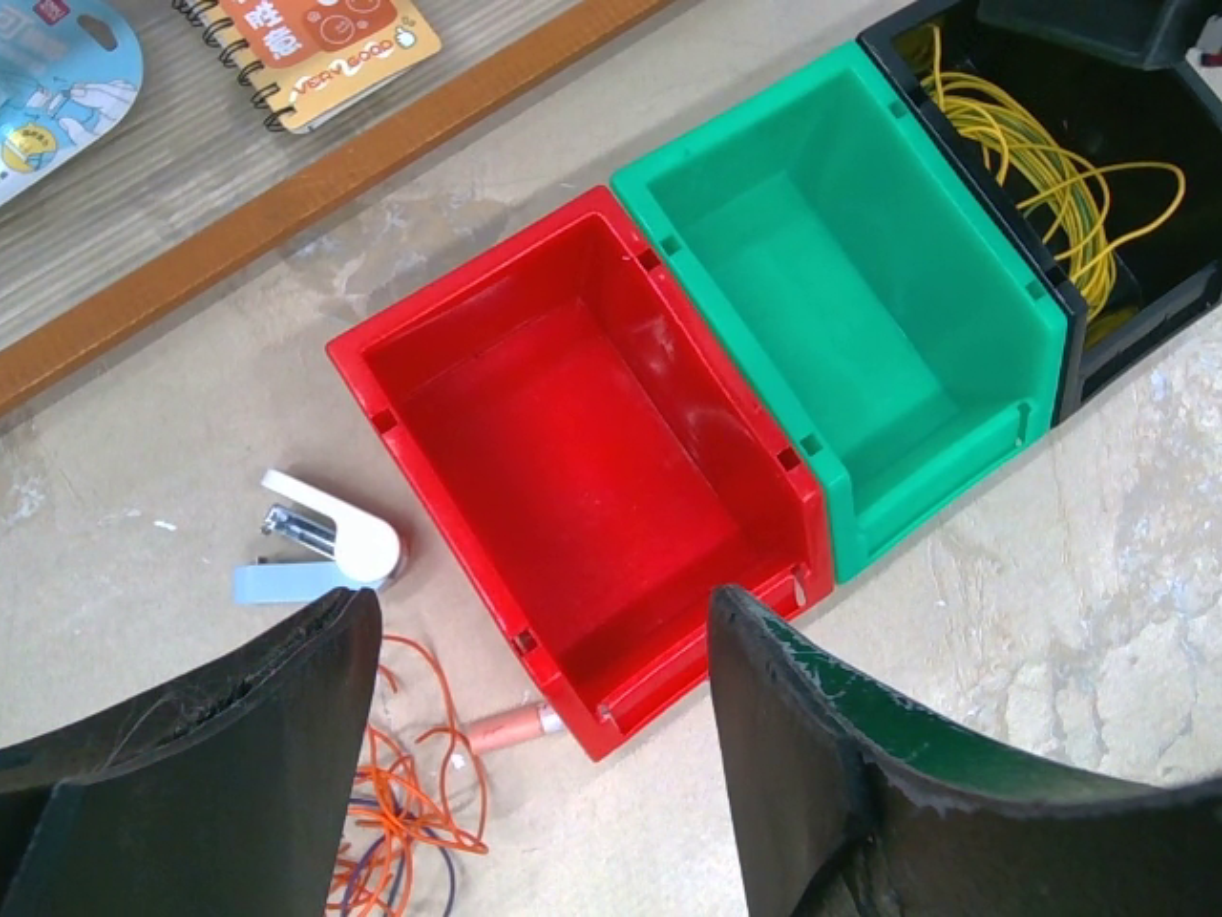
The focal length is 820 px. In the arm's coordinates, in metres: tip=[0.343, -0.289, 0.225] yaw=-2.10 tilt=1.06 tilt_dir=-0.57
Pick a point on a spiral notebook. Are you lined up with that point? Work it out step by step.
Spiral notebook: pixel (316, 52)
Spot straight below the gripper: (525, 629)
Error right in the picture ≈ -0.095 m
Error up in the picture ≈ 0.246 m
Picture right, in the arm's axes = (cos(yaw), sin(yaw)) = (cos(-2.10), sin(-2.10)) = (-0.505, -0.863)
Picture up, in the arm's axes = (-sin(yaw), cos(yaw)) = (0.863, -0.505)
Move = error right * picture right + error up * picture up = -0.095 * (-0.505, -0.863) + 0.246 * (0.863, -0.505) = (0.260, -0.042) m
New position = tip + move = (0.343, -0.289) + (0.260, -0.042) = (0.603, -0.331) m
Length of the move = sqrt(0.260^2 + (-0.042)^2) = 0.263 m
Lined up (within 0.02 m)? 0.263 >= 0.02, so no
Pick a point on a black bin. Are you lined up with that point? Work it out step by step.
Black bin: pixel (1119, 113)
Spot straight below the gripper: (525, 629)
Error right in the picture ≈ 0.262 m
Error up in the picture ≈ 0.227 m
Picture right, in the arm's axes = (cos(yaw), sin(yaw)) = (cos(-2.10), sin(-2.10)) = (-0.505, -0.863)
Picture up, in the arm's axes = (-sin(yaw), cos(yaw)) = (0.863, -0.505)
Move = error right * picture right + error up * picture up = 0.262 * (-0.505, -0.863) + 0.227 * (0.863, -0.505) = (0.064, -0.341) m
New position = tip + move = (0.343, -0.289) + (0.064, -0.341) = (0.407, -0.630) m
Length of the move = sqrt(0.064^2 + (-0.341)^2) = 0.347 m
Lined up (within 0.02 m)? 0.347 >= 0.02, so no
